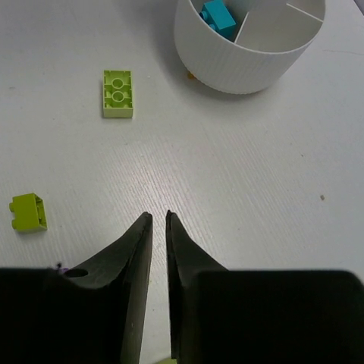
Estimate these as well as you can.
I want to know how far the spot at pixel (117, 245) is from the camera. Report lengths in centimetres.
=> Somewhere near 9.9 centimetres.
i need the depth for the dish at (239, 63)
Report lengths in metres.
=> 0.293 metres.
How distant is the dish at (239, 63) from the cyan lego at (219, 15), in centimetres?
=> Approximately 4.9 centimetres.
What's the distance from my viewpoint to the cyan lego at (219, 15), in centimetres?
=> It's 28.2 centimetres away.
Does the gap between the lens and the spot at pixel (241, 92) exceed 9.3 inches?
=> Yes.
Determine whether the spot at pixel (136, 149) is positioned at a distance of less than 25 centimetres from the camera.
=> No.
